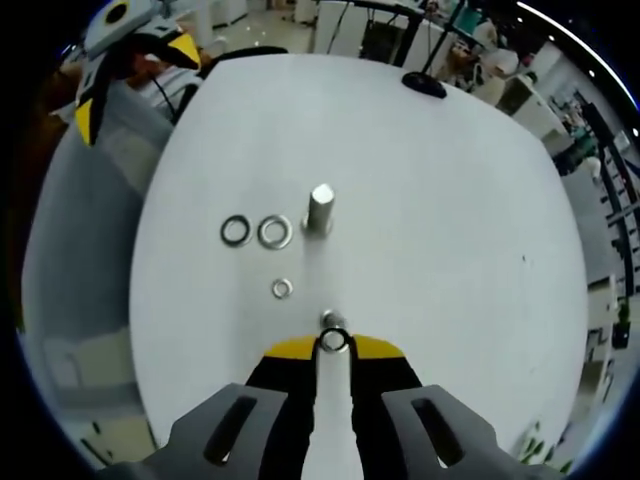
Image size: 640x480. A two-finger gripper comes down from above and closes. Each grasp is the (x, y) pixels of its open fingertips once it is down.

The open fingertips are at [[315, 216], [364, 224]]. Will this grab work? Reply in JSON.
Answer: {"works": false, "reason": "finger_hits_object"}

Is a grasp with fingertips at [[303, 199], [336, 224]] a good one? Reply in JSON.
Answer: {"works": true}

